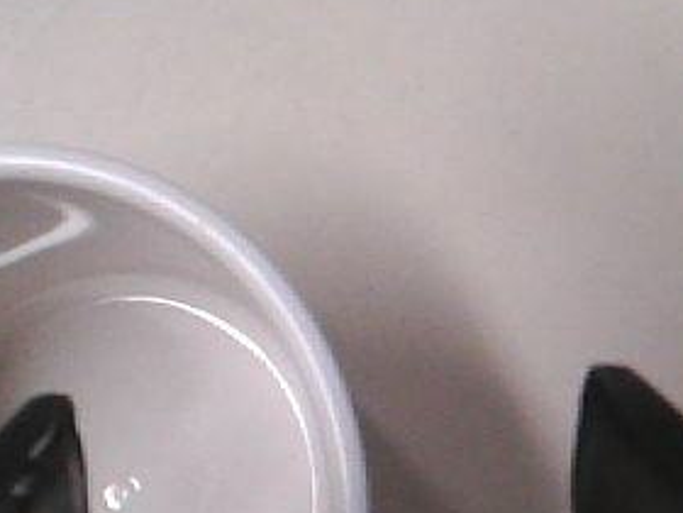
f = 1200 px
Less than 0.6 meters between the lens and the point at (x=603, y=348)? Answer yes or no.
Yes.
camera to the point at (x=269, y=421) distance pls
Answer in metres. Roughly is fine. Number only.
0.24
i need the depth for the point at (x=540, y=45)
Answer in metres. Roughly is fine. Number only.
0.25
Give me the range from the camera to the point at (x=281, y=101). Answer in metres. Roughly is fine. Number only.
0.25
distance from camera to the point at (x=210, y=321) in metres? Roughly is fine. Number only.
0.24
